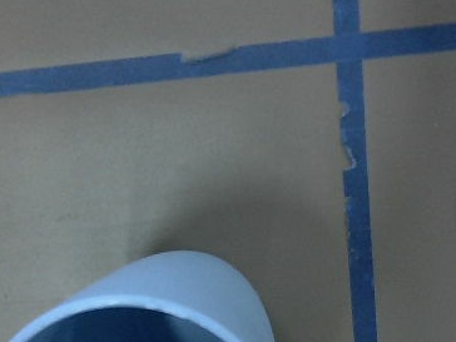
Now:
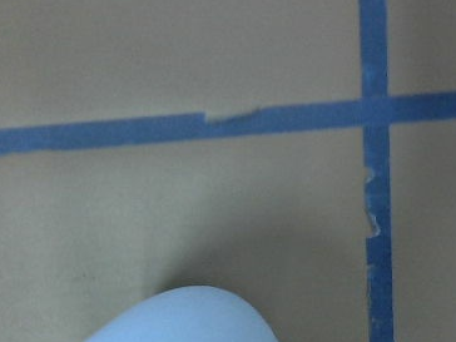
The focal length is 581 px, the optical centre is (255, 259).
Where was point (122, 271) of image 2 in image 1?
[105, 211]
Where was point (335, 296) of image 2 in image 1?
[312, 232]
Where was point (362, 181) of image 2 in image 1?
[338, 115]
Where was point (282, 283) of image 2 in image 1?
[261, 220]
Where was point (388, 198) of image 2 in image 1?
[363, 134]
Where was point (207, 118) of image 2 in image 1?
[184, 58]
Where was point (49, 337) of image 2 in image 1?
[37, 278]
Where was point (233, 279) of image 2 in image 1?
[214, 218]
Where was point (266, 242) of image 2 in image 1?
[244, 180]
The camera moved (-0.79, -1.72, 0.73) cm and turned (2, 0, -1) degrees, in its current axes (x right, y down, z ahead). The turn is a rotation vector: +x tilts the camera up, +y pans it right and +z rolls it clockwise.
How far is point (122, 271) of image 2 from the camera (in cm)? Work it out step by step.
In image 1: (105, 211)
Lens distortion: small
Corrected for the turn = (105, 211) rotated by (-2, 0, 1) degrees = (106, 229)
Parallax in y = 229 - 271 = -42 px
Pixels from centre = 229 - 259 = -30 px
Depth = (focal length * move down - pixels from centre * move ahead) / parallax = (581 * (-1.72) - (-30) * 0.73) / (-42) = (-999.32 - (-21.9)) / (-42) = -977.42 / (-42) = 23.3 cm
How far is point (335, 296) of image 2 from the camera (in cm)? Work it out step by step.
In image 1: (312, 232)
Lens distortion: small
Corrected for the turn = (312, 232) rotated by (-2, 0, 1) degrees = (312, 253)
Parallax in y = 253 - 296 = -43 px
Pixels from centre = 253 - 259 = -6 px
Depth = (focal length * move down - pixels from centre * move ahead) / parallax = (581 * (-1.72) - (-6) * 0.73) / (-43) = (-999.32 - (-4.38)) / (-43) = -994.94 / (-43) = 23.1 cm
